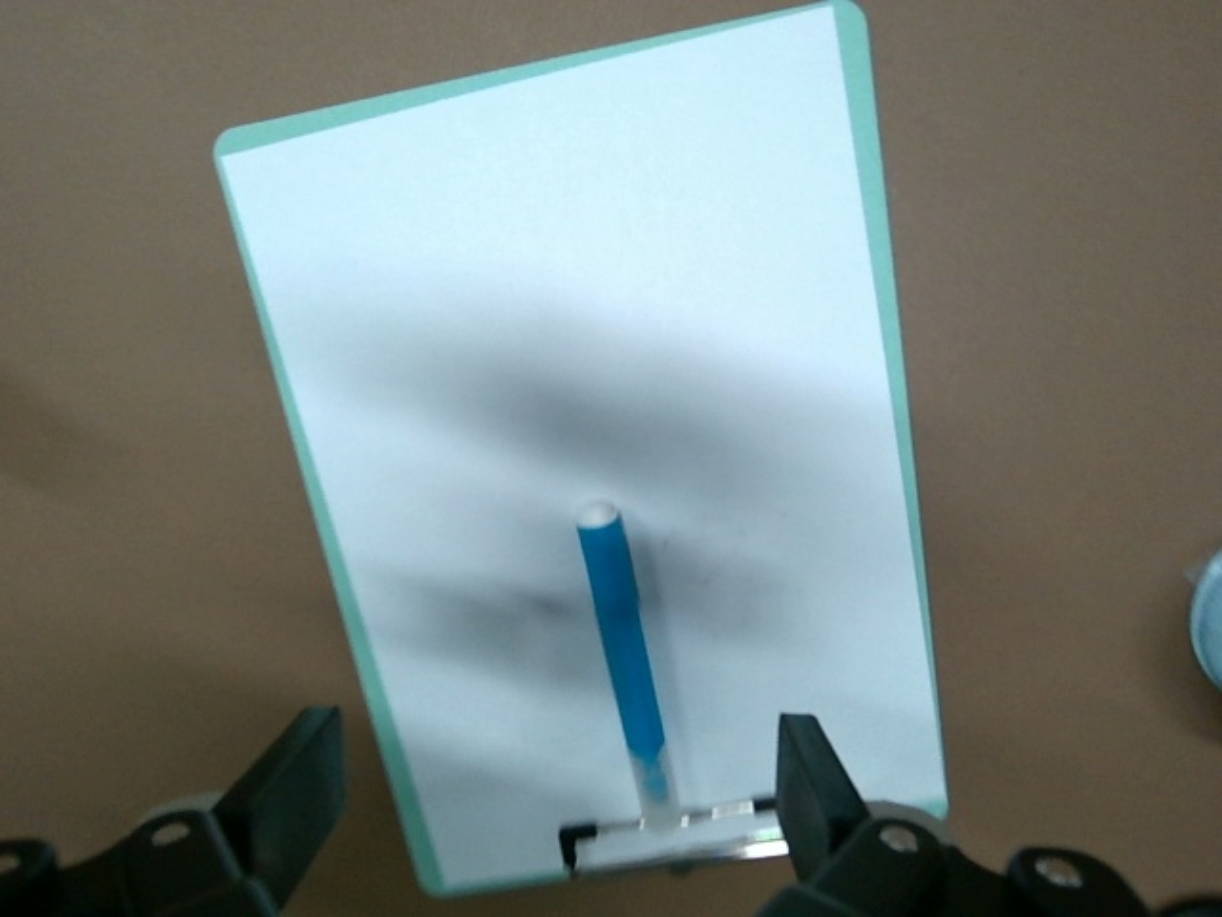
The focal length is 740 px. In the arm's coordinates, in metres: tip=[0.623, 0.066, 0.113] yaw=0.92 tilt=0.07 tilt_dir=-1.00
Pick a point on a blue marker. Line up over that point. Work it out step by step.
Blue marker: at (600, 526)
Where the gripper would land: (590, 571)
Gap right in the image ≈ 0.004 m
Gap up in the image ≈ 0.018 m
Image right, in the arm's axes = (cos(yaw), sin(yaw)) = (cos(0.92), sin(0.92)) = (0.606, 0.796)
Image up, in the arm's axes = (-sin(yaw), cos(yaw)) = (-0.796, 0.606)
Move = gap right · image right + gap up · image up = 0.004 · (0.606, 0.796) + 0.018 · (-0.796, 0.606) = (-0.012, 0.014) m
Target = tip + move = (0.623, 0.066) + (-0.012, 0.014) = (0.611, 0.080) m
Length of the move = √((-0.012)² + 0.014²) = 0.018 m
Lined up already (within 0.02 m)? 0.018 < 0.02, so yes
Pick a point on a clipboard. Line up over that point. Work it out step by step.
Clipboard: at (558, 285)
Where the gripper would land: (590, 571)
Gap right in the image ≈ -0.010 m
Gap up in the image ≈ 0.103 m
Image right, in the arm's axes = (cos(yaw), sin(yaw)) = (cos(0.92), sin(0.92)) = (0.606, 0.796)
Image up, in the arm's axes = (-sin(yaw), cos(yaw)) = (-0.796, 0.606)
Move = gap right · image right + gap up · image up = -0.010 · (0.606, 0.796) + 0.103 · (-0.796, 0.606) = (-0.088, 0.054) m
Target = tip + move = (0.623, 0.066) + (-0.088, 0.054) = (0.535, 0.120) m
Length of the move = √((-0.088)² + 0.054²) = 0.103 m
Lined up already (within 0.02 m)? 0.103 ≥ 0.02, so no
